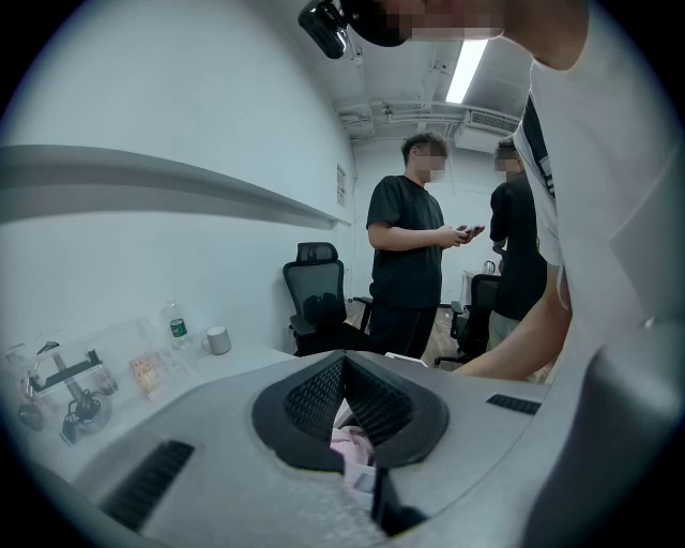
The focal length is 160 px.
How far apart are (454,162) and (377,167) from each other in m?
1.371

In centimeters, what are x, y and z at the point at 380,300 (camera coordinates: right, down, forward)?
(18.0, 12.9, 72.4)

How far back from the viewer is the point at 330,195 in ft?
5.685

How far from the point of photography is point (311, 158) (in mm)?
1300

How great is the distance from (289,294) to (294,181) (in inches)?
36.28

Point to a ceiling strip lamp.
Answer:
[469,70]

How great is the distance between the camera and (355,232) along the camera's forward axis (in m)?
2.789

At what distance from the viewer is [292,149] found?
1014 mm

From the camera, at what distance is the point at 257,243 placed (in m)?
0.983

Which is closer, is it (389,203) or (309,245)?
(389,203)

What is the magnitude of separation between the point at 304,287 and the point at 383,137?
9.334ft

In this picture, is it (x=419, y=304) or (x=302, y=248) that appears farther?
(x=302, y=248)

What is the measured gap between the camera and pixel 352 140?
2.481 meters

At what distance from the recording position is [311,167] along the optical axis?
4.313ft

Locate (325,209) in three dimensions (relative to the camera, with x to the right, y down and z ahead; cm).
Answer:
(-16.0, -66.7, 165.2)

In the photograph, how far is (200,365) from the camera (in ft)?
1.422

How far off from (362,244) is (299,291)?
5.903 ft

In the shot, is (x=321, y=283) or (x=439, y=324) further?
(x=439, y=324)
